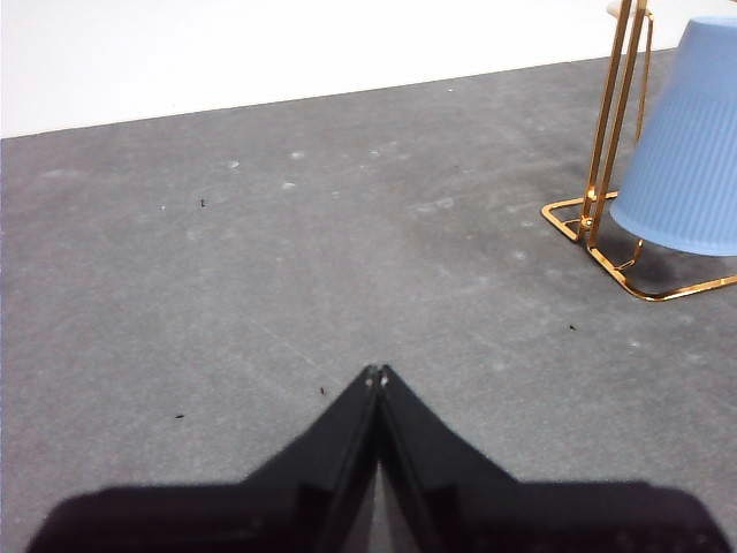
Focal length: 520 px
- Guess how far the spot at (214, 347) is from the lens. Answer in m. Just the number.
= 0.308
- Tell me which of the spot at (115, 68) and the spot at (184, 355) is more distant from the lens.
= spot at (115, 68)
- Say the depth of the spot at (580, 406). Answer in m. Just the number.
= 0.257
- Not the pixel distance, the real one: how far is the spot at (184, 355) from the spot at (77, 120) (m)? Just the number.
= 0.488
